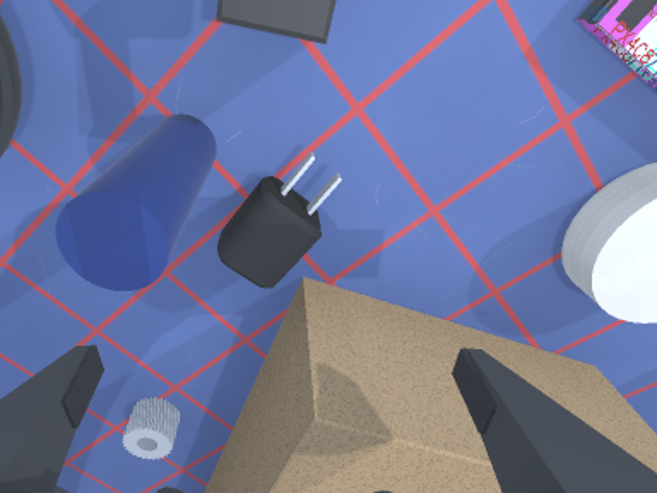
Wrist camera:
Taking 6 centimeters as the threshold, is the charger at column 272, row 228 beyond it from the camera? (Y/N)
Y.
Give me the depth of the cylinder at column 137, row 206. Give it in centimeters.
About 8.3 centimeters.
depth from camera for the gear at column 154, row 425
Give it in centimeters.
About 20.6 centimeters.
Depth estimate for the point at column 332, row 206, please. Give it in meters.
About 0.176 meters.
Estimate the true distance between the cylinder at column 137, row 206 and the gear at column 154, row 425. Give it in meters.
About 0.171 meters.
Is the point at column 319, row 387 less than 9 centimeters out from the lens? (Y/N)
N.
